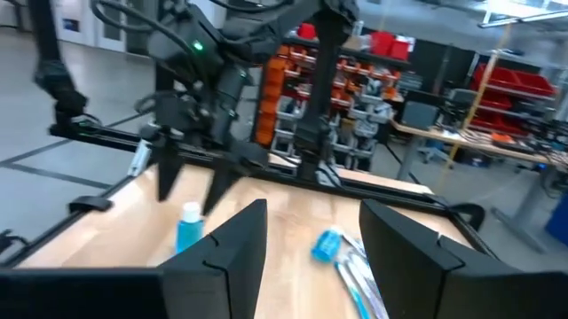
If air were blown at the white cap located at (192, 207) from the photo's middle outward, which way would the white cap located at (192, 207) be pushed, right or left? left
After mirroring the image left-to-right, would the toothbrush located at (356, 296) sit to the right or left of the blue bottle located at (190, 225)? left
To get the white cap located at (192, 207) sliding away from the toothbrush located at (356, 296), which side of it do I hit, right or left, camera view? right
